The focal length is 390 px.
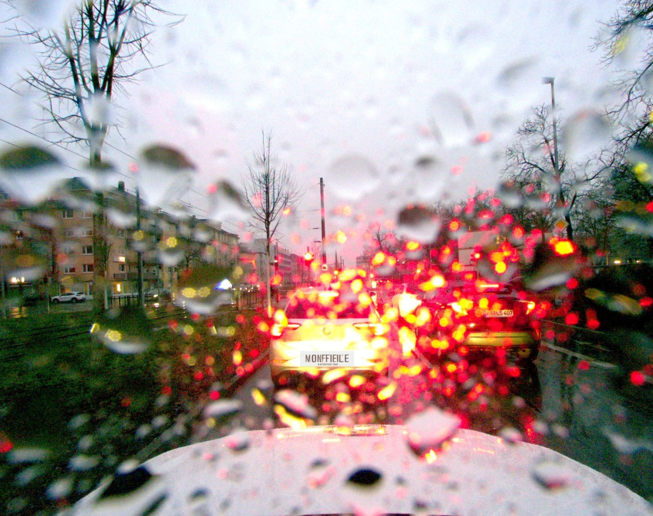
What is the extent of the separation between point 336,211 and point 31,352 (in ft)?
80.5

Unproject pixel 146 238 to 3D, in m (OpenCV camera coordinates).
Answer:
(-31.96, -3.40, 72.15)

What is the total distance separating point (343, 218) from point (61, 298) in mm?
46269

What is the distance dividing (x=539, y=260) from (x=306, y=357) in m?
12.0

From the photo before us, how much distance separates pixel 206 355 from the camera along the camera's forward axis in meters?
7.62

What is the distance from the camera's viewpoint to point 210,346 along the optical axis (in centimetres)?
863

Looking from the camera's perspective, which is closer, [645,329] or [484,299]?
[484,299]

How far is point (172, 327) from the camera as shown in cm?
1329

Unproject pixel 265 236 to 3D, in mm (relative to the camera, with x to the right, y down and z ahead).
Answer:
(-2225, -791, 14911)

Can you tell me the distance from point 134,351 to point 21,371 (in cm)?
187

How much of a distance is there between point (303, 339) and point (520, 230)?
11949 millimetres

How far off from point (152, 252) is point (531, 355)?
74399mm

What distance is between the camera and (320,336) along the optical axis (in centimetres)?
523

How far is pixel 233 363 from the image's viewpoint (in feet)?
22.4

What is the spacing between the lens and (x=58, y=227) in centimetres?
6156

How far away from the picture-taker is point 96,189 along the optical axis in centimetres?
520

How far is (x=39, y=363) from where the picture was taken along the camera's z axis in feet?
26.1

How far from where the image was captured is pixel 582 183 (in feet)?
50.8

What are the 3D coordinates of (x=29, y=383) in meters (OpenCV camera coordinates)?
(-4.60, 1.93, 6.26)

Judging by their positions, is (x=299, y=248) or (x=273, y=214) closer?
(x=273, y=214)

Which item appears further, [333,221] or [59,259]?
[59,259]

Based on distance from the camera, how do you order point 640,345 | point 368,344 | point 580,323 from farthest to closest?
point 580,323
point 640,345
point 368,344

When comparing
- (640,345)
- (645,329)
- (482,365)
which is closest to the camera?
(482,365)
